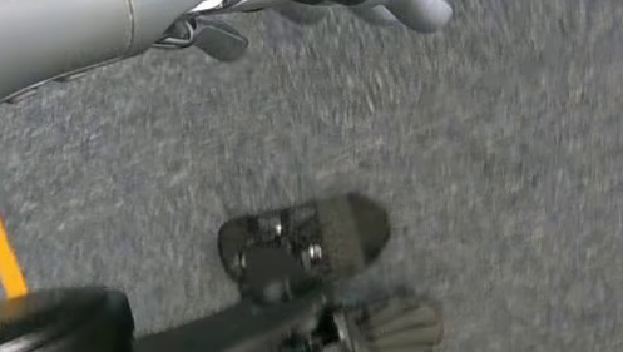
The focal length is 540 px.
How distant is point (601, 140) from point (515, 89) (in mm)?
101

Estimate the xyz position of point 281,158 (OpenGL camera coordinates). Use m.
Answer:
(-0.035, 0.021, -0.641)

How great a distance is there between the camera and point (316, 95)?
61.9cm

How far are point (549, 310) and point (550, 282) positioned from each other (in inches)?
1.23

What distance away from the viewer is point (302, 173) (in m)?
0.638

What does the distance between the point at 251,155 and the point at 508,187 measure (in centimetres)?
29.5

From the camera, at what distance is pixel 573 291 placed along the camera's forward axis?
585mm

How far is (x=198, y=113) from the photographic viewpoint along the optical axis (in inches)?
25.89

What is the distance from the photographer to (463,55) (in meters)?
0.573

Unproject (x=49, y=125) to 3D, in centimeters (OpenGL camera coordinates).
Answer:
(-34.5, 6.7, -71.0)

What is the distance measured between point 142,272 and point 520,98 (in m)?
0.509

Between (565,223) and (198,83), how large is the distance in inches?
17.56

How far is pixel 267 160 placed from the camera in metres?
0.646

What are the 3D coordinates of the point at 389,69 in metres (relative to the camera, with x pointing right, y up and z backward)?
(0.086, 0.118, -0.595)

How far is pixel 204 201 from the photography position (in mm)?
674

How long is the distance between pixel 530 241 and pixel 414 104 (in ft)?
0.640

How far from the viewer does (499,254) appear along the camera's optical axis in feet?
1.963

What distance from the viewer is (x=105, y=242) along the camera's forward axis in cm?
71.6
